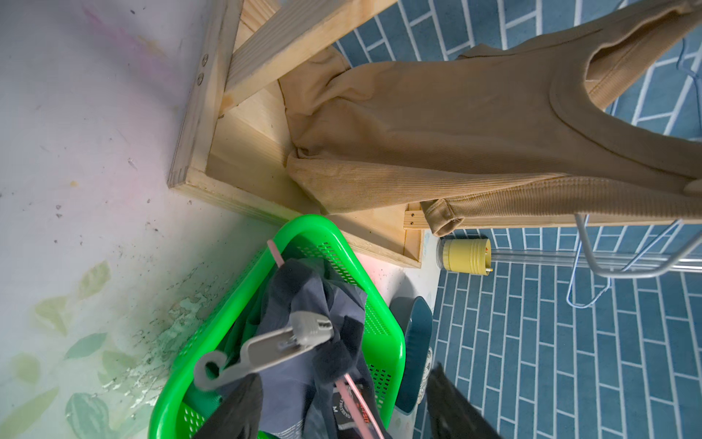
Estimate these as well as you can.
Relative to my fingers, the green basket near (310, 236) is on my left.
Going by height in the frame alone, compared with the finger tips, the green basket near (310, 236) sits higher.
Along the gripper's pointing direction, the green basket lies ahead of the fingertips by 0.219 meters.
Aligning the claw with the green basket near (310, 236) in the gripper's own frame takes 0.041 meters to the left and 0.057 meters down.
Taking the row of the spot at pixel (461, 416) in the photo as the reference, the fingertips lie above it.
